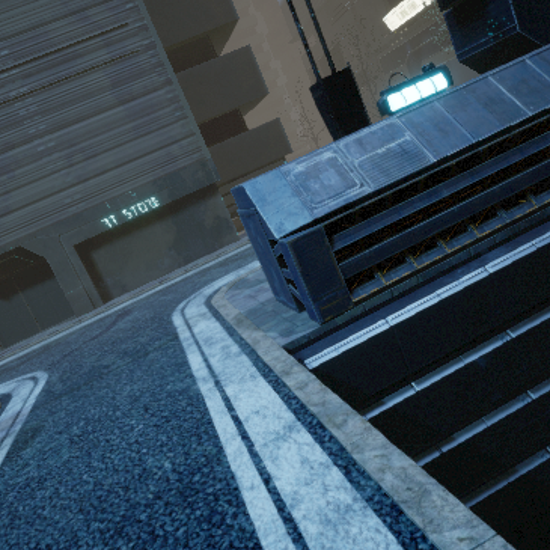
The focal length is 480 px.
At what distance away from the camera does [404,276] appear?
6699 mm

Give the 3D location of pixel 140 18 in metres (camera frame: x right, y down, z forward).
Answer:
(-4.28, -8.08, 14.99)

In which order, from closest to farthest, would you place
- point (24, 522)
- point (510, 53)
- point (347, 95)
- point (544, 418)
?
point (24, 522) → point (544, 418) → point (347, 95) → point (510, 53)

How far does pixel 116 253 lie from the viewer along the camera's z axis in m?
15.8

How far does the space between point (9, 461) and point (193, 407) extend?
9.08 feet

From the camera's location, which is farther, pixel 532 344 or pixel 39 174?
pixel 39 174

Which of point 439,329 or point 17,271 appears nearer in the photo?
point 439,329

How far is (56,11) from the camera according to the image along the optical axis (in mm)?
14278

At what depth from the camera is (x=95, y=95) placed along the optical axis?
14849mm

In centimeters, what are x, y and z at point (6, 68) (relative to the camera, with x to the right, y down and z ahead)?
(-814, -623, 1407)

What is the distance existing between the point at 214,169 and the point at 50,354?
788 cm

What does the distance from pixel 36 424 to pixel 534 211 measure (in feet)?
25.9

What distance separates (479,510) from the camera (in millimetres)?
6697

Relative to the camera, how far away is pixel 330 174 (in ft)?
21.1

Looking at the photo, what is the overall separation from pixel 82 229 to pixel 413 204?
11867mm

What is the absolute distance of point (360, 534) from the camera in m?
2.85

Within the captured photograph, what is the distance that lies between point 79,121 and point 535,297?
537 inches

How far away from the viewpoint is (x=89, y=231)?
1522 centimetres

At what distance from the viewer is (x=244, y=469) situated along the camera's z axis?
3886mm

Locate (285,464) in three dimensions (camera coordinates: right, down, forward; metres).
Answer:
(0.07, 1.47, 3.74)

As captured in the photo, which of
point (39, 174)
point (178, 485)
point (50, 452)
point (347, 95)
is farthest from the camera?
point (39, 174)

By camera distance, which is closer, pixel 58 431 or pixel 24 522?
pixel 24 522

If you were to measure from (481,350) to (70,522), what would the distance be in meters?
5.18
